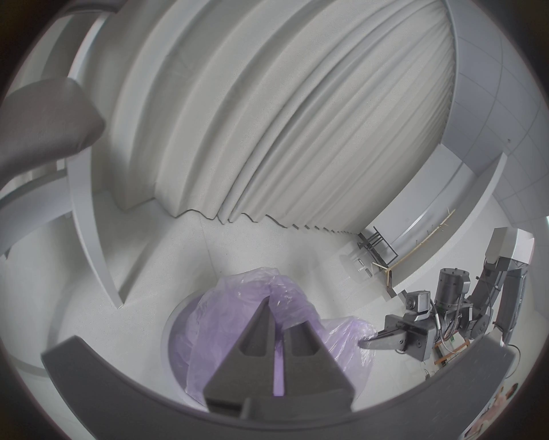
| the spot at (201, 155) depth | 46.3 cm. |
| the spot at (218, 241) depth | 64.8 cm. |
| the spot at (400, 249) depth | 239.9 cm. |
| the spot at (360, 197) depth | 147.2 cm. |
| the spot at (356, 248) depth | 214.0 cm. |
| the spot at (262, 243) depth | 83.7 cm. |
